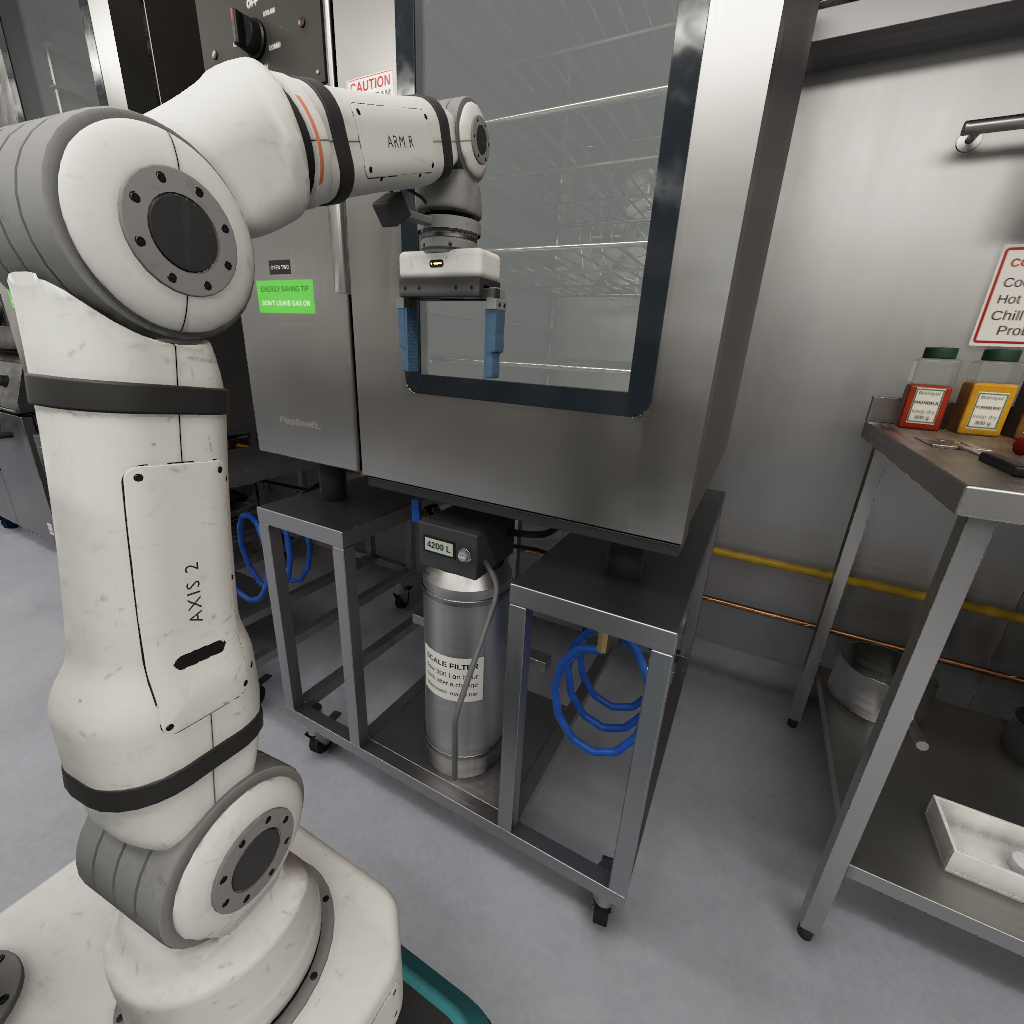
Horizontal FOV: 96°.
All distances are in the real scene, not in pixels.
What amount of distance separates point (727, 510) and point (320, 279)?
1269 millimetres

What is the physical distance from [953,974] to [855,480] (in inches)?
40.67

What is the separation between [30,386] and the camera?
8.90 inches

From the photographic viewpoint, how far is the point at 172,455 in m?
0.254

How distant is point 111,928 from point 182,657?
25.7cm

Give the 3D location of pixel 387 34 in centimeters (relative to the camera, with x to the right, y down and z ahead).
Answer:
(-16.0, -61.2, 58.8)

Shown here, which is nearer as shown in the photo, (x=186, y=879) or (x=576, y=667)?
(x=186, y=879)

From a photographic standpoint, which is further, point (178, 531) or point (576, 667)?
point (576, 667)

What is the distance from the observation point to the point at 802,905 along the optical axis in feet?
2.870

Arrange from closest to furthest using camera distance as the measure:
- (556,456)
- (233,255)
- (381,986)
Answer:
(233,255)
(381,986)
(556,456)

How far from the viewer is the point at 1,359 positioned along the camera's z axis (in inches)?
73.35

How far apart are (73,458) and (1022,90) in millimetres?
1690

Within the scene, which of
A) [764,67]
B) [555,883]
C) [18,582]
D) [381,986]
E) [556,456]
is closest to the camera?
[381,986]

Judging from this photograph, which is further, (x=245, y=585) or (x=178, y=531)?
(x=245, y=585)

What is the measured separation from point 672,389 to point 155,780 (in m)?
0.574

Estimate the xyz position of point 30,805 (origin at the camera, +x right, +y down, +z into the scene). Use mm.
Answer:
(-1091, 665, 1039)

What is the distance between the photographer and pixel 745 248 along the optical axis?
0.578m

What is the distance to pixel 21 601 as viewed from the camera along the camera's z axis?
1.797 m

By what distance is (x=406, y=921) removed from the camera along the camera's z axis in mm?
866

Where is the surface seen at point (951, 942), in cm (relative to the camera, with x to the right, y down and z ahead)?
(84.0, 82.2, 87.7)

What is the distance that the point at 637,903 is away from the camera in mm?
913

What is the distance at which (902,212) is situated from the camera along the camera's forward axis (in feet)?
3.544

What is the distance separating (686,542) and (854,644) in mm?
750
